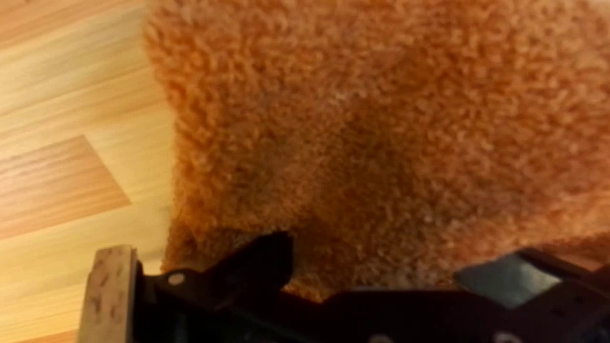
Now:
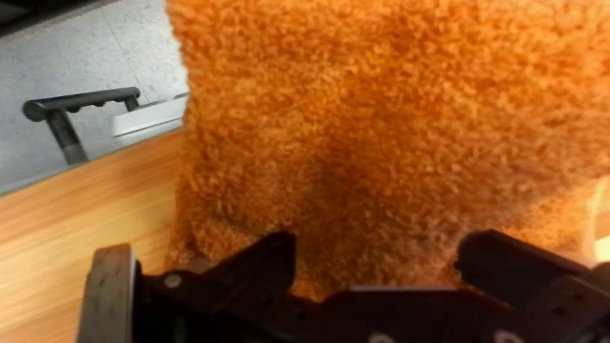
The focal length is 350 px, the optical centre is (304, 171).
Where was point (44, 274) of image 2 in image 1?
out of view
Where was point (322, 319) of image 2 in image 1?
on the gripper
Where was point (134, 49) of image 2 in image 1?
out of view
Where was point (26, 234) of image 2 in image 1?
out of view
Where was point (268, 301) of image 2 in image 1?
on the gripper
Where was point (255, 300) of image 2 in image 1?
on the gripper
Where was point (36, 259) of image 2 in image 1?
out of view
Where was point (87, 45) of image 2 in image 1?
out of view
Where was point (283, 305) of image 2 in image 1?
on the gripper
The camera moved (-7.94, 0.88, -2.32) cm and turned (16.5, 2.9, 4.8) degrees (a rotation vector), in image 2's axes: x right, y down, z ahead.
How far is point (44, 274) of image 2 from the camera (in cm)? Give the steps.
Match in image 1: out of view, so can't triangulate
Depth ≈ 13.1 cm
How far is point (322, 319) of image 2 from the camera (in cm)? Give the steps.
Match in image 1: it moves with the camera, so can't triangulate
Depth ≈ 7.4 cm
